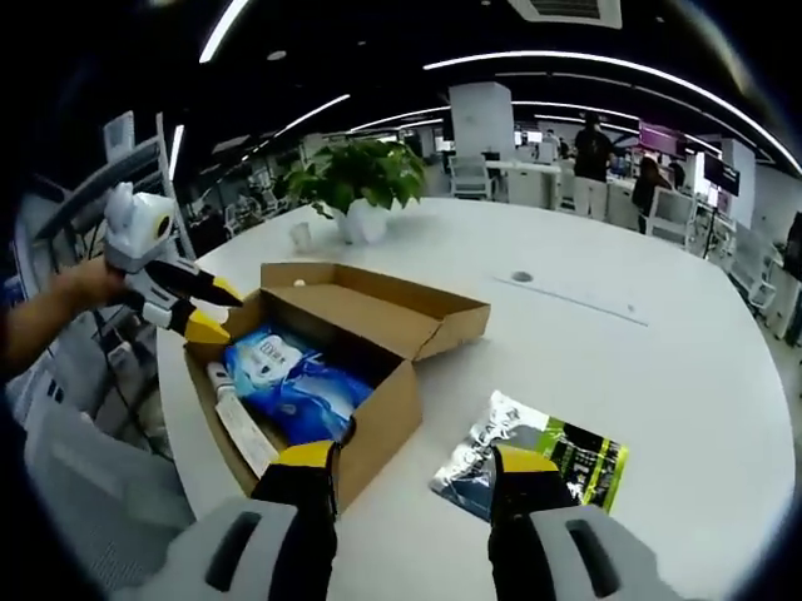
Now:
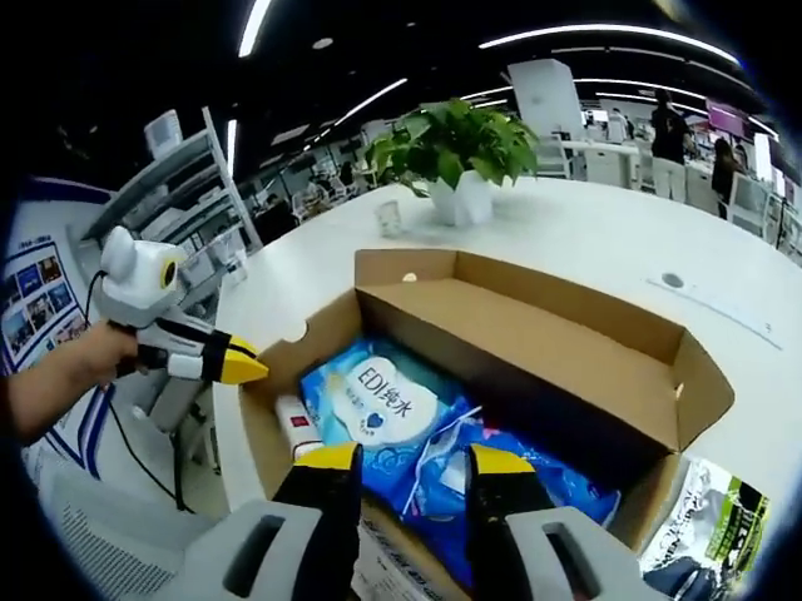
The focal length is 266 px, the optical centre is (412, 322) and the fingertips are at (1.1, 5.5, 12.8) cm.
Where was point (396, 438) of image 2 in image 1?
[276, 377]
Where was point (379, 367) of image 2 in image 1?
[272, 341]
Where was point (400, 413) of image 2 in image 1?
[280, 364]
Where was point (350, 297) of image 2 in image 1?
[256, 295]
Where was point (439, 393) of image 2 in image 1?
[304, 351]
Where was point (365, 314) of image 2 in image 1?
[266, 307]
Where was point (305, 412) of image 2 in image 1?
[225, 370]
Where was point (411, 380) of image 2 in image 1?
[290, 345]
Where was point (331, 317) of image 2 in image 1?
[244, 308]
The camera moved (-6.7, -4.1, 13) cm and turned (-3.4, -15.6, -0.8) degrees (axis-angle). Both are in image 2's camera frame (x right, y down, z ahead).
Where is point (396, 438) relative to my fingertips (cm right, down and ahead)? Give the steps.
In image 1: (276, 377)
Lens distortion: large, but it mostly cancels out here
Without the rotation = (276, 377) rotated by (3.4, 15.6, 0.8) degrees = (358, 355)
Disparity in y = 355 − 438 = -83 px
Pixels from centre = 355 − 322 = 33 px
Depth = (focal length × move down − pixels from centre × move ahead) ÷ disparity = (266 × (-4.1) − 33 × 13) ÷ (-83) = (-1090.6 − 429) ÷ (-83) = -1519.6 ÷ (-83) = 18.3 cm
Right of the camera ≈ -1.2 cm
Down from the camera ≈ 8.6 cm
From the fingertips = (right, down, depth) − fingertips = (-1.2, 8.6, 18.3) − (1.1, 5.5, 12.8) = (-2.3, 3.1, 5.5) cm
Would closing now pinch that exact spot? no
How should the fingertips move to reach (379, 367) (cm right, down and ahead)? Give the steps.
In image 1: (272, 341)
Lens distortion: small
Without the rotation = (272, 341) rotated by (3.4, 15.6, 0.8) degrees = (355, 323)
Disparity in y = 323 − 367 = -44 px
Pixels from centre = 323 − 322 = 1 px
Depth = (focal length × move down − pixels from centre × move ahead) ÷ disparity = (266 × (-4.1) − 1 × 13) ÷ (-44) = (-1090.6 − 13) ÷ (-44) = -1103.6 ÷ (-44) = 25.1 cm
Right of the camera = (x − centre x) × depth ÷ focal length = (379 − 412) × 25.1 ÷ 266 = -3.1 cm
Down from the camera = (y − centre y) × depth ÷ focal length = (367 − 322) × 25.1 ÷ 266 = 4.2 cm
From the fingertips = (right, down, depth) − fingertips = (-3.1, 4.2, 25.1) − (1.1, 5.5, 12.8) = (-4.2, -1.3, 12.3) cm
Would closing now pinch that exact spot? no
